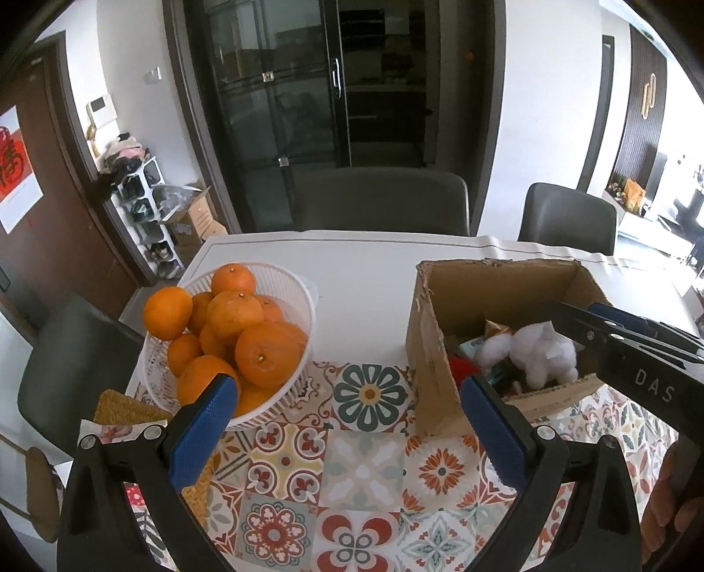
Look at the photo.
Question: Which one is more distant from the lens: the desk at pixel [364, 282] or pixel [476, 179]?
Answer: pixel [476, 179]

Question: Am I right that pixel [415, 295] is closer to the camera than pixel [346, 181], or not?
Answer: yes

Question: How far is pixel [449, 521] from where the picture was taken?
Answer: about 21.5 centimeters

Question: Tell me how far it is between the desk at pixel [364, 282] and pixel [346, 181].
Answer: about 21.8 centimeters

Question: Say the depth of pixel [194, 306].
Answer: about 35.9 centimeters

